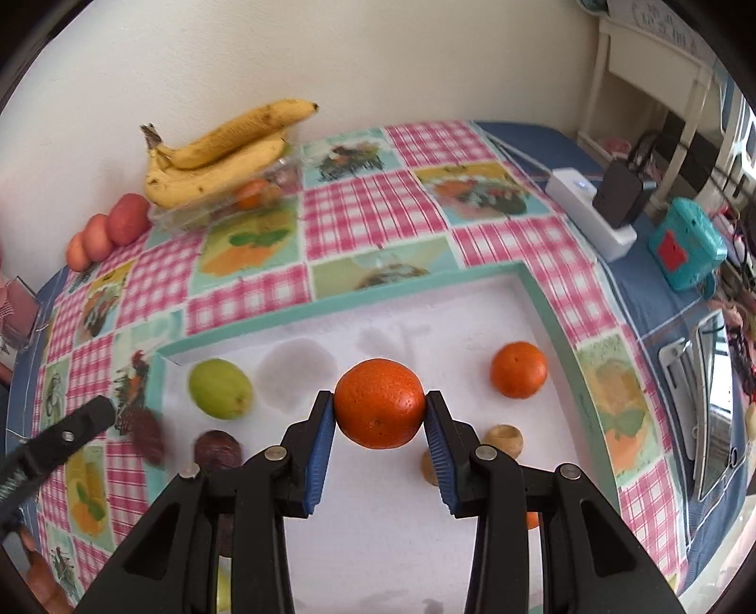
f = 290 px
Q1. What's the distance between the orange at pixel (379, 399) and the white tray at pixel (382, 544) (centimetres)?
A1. 10.6 cm

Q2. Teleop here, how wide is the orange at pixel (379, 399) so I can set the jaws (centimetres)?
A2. 3.6 cm

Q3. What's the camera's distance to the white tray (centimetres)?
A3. 13.6 cm

